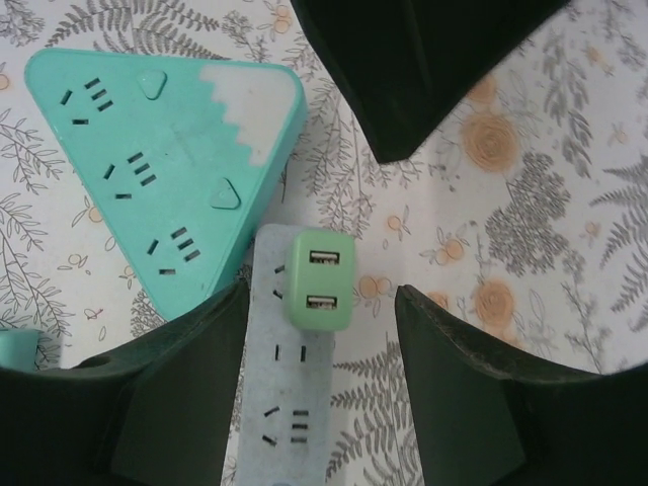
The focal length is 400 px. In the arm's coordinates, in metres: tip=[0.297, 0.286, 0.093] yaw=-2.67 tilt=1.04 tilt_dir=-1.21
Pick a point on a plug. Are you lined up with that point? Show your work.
Plug: at (321, 280)
Spot straight below the gripper: (317, 293)
Gap right in the image ≈ 0.002 m
Gap up in the image ≈ 0.004 m
Image right, in the arm's axes = (cos(yaw), sin(yaw)) = (cos(-2.67), sin(-2.67)) = (-0.891, -0.454)
Image up, in the arm's axes = (-sin(yaw), cos(yaw)) = (0.454, -0.891)
Move = gap right × image right + gap up × image up = 0.002 × (-0.891, -0.454) + 0.004 × (0.454, -0.891) = (0.000, -0.004) m
Target = tip + move = (0.297, 0.286) + (0.000, -0.004) = (0.297, 0.282) m
Distance to move = √(0.000² + (-0.004)²) = 0.004 m
Lined up (within 0.02 m)? 0.004 < 0.02, so yes
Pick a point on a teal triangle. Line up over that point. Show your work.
Teal triangle: at (163, 152)
Spot straight below the gripper: (317, 293)
Gap right in the image ≈ -0.069 m
Gap up in the image ≈ 0.067 m
Image right, in the arm's axes = (cos(yaw), sin(yaw)) = (cos(-2.67), sin(-2.67)) = (-0.891, -0.454)
Image up, in the arm's axes = (-sin(yaw), cos(yaw)) = (0.454, -0.891)
Move = gap right × image right + gap up × image up = -0.069 × (-0.891, -0.454) + 0.067 × (0.454, -0.891) = (0.092, -0.028) m
Target = tip + move = (0.297, 0.286) + (0.092, -0.028) = (0.389, 0.258) m
Distance to move = √(0.092² + (-0.028)²) = 0.096 m
Lined up before moving (within 0.02 m)? 0.096 ≥ 0.02, so no
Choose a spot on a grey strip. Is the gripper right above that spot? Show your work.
Grey strip: at (289, 389)
Spot straight below the gripper: (317, 293)
Gap right in the image ≈ -0.006 m
Gap up in the image ≈ -0.046 m
Image right, in the arm's axes = (cos(yaw), sin(yaw)) = (cos(-2.67), sin(-2.67)) = (-0.891, -0.454)
Image up, in the arm's axes = (-sin(yaw), cos(yaw)) = (0.454, -0.891)
Move = gap right × image right + gap up × image up = -0.006 × (-0.891, -0.454) + (-0.046) × (0.454, -0.891) = (-0.016, 0.044) m
Target = tip + move = (0.297, 0.286) + (-0.016, 0.044) = (0.281, 0.330) m
Distance to move = √((-0.016)² + 0.044²) = 0.047 m
Lined up (within 0.02 m)? 0.047 ≥ 0.02, so no
